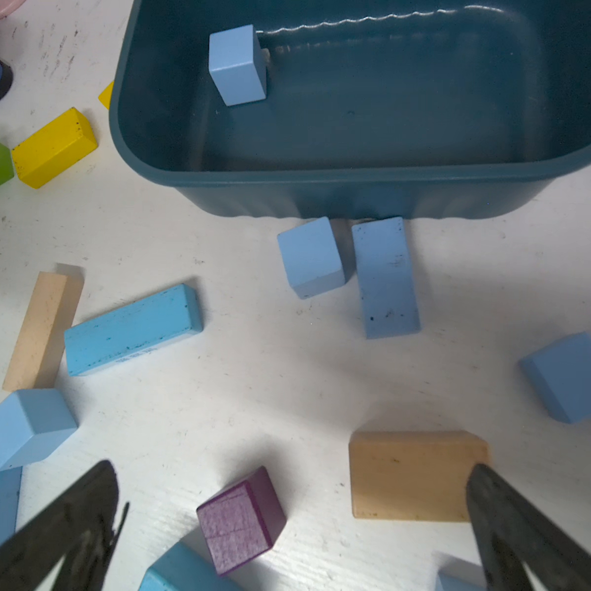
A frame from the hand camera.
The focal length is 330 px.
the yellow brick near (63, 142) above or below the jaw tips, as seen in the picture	above
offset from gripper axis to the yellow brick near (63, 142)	6.9 inches left, then 2.8 inches up
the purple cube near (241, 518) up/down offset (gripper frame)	2.7 inches down
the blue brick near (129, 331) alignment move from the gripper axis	4.0 inches left, then 0.9 inches down
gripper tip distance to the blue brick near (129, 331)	5.9 inches
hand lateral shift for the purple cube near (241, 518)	1.0 inches left
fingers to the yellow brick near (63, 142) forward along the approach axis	8.1 inches
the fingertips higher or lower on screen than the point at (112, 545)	higher
